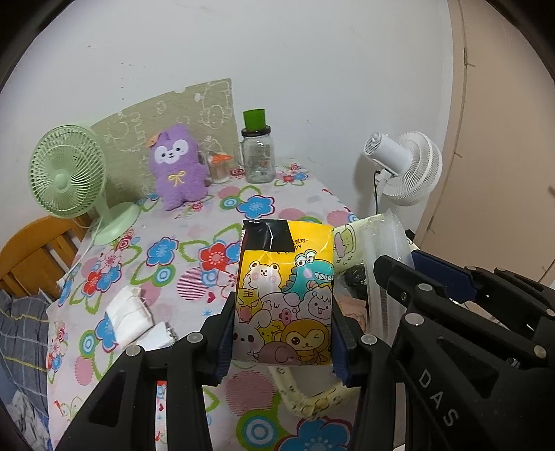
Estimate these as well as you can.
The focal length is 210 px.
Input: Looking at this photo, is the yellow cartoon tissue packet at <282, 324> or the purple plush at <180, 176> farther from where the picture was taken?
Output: The purple plush.
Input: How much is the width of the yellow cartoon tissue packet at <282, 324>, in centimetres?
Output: Looks like 4 centimetres.
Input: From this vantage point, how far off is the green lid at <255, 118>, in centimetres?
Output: Estimated at 43 centimetres.
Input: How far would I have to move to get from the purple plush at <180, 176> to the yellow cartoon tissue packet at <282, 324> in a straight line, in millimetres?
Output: Straight line: 472 millimetres.
